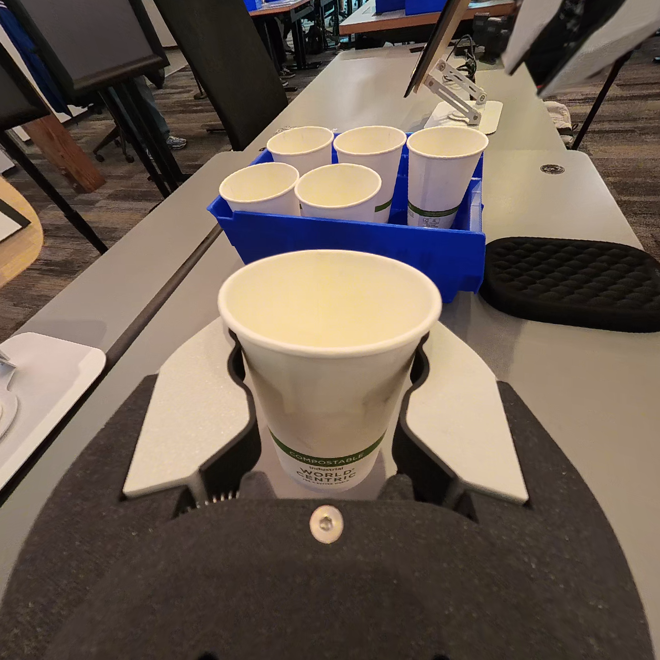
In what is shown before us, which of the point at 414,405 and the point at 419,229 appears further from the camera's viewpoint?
the point at 419,229

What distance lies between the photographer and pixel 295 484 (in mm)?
223

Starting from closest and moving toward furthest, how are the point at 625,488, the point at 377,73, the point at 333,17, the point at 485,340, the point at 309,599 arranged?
1. the point at 309,599
2. the point at 625,488
3. the point at 485,340
4. the point at 377,73
5. the point at 333,17

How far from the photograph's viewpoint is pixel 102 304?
1.245 ft

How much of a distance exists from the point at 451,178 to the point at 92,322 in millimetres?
479

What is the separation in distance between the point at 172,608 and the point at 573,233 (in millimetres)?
504

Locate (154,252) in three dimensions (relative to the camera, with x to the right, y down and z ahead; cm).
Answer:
(-28.0, -12.3, 44.2)

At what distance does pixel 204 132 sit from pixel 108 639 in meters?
3.85

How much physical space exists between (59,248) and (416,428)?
262.5 centimetres

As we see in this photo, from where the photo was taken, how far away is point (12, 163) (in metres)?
2.78

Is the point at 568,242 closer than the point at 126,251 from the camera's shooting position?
Yes

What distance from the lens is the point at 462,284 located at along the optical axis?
28.4 centimetres

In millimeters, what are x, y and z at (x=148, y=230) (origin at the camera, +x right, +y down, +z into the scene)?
(-318, -174, 486)

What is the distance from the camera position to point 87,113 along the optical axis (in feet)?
12.58

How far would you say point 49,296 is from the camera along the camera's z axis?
1565mm

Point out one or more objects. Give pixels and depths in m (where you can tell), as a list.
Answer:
- black mat (575, 282): 0.295 m
- bright blue bin (357, 246)

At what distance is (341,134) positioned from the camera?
0.36 m

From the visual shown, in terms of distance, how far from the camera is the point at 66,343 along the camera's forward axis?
0.34 metres
